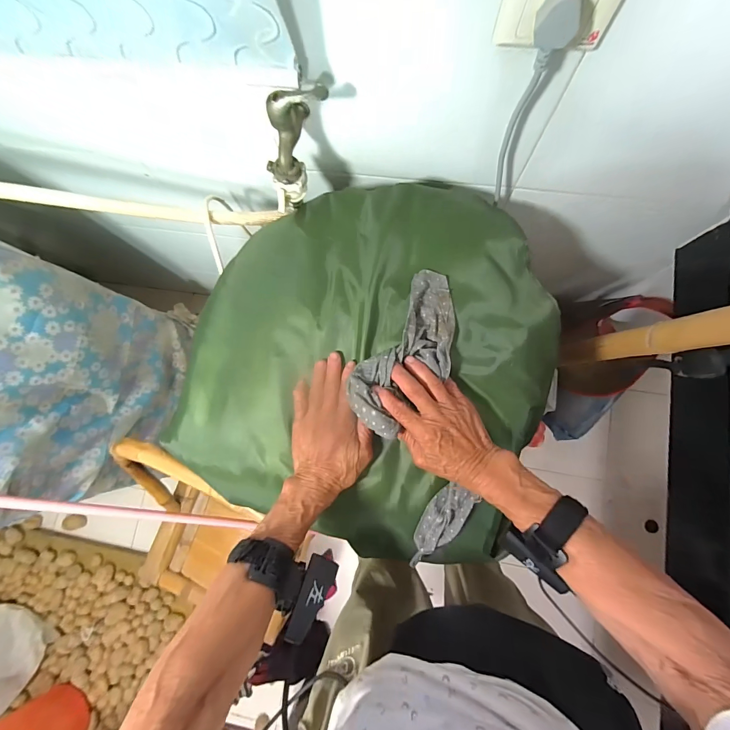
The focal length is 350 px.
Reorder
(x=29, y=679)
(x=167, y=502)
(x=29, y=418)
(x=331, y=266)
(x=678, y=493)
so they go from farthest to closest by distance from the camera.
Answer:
(x=29, y=679)
(x=167, y=502)
(x=29, y=418)
(x=678, y=493)
(x=331, y=266)

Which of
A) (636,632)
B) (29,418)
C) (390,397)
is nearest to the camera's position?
(636,632)

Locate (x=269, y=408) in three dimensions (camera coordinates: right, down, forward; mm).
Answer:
(-120, 55, 443)

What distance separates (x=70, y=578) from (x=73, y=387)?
0.848 meters

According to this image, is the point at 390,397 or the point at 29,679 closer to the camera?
the point at 390,397

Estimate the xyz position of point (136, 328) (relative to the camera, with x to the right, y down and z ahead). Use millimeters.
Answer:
(-544, -87, 839)

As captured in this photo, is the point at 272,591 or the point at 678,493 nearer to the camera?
the point at 272,591

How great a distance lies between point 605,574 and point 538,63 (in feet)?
1.401

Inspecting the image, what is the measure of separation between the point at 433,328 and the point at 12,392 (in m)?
0.718

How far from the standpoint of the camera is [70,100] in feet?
2.683

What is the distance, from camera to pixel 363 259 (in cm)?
42.5

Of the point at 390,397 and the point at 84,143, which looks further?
the point at 84,143

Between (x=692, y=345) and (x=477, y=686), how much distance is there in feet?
1.467

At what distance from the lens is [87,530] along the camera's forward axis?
117.7cm

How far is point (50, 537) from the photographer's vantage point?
1173 mm

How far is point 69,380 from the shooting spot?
2.254 ft

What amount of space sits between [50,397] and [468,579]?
2.804ft

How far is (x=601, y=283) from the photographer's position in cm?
74.0

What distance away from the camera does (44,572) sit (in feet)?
3.703

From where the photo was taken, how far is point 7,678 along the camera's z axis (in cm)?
105.2

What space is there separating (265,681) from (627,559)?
1.243m

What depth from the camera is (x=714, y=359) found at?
0.426 meters

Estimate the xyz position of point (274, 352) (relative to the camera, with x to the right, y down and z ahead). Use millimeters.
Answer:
(-111, -16, 431)
